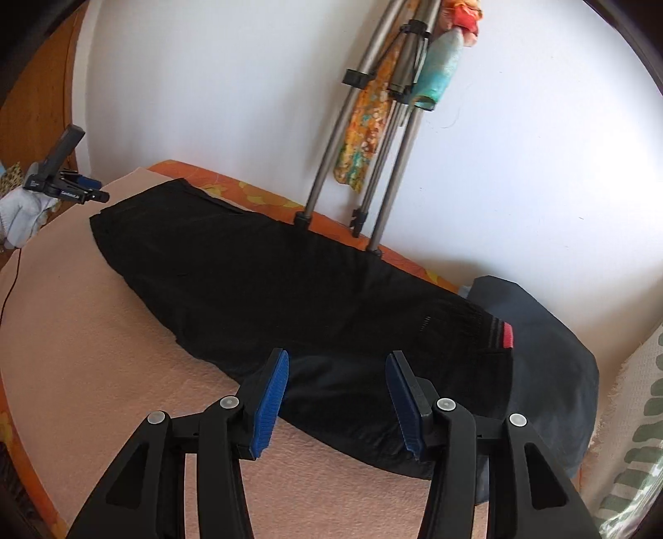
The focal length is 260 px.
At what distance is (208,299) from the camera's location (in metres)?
0.236

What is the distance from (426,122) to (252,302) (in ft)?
1.080

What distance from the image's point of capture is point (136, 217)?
323 millimetres

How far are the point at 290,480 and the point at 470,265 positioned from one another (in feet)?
1.357

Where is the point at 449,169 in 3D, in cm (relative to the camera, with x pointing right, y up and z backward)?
(16.9, 17.0, -32.2)

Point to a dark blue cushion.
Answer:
(551, 373)

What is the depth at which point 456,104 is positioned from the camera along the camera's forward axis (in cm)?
25.1

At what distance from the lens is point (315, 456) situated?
0.184 m

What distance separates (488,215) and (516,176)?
80 millimetres

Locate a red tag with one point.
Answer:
(508, 336)

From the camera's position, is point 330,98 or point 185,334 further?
point 330,98

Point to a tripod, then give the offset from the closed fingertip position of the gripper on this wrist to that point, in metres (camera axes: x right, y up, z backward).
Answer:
(381,160), offset (0.070, 0.224, -0.220)

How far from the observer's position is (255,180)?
20.38 inches

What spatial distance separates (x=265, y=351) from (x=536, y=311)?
35.9cm

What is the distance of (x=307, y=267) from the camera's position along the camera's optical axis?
30.7 cm

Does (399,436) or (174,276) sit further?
(174,276)

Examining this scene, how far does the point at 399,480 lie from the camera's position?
18.1 centimetres

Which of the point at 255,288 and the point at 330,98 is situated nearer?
the point at 255,288

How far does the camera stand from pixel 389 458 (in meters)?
0.179

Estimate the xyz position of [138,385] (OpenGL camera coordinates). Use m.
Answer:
(-0.189, -0.096, -0.179)
